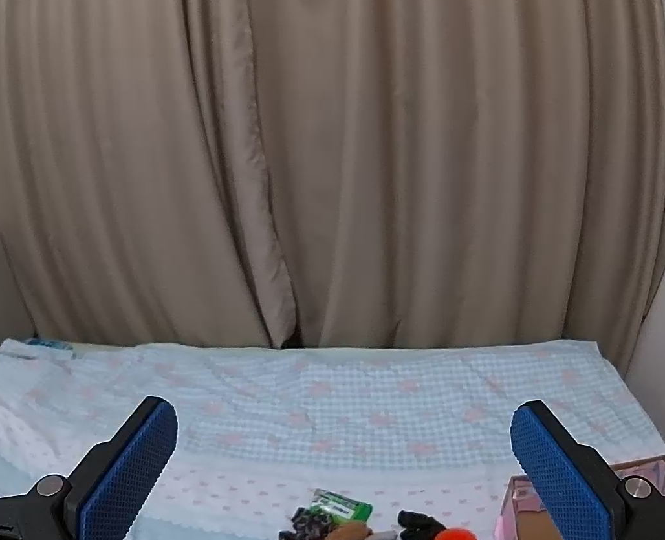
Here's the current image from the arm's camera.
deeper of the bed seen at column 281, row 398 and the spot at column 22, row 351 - The spot at column 22, row 351
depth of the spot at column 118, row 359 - 44.0 in
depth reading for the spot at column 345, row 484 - 26.7 in
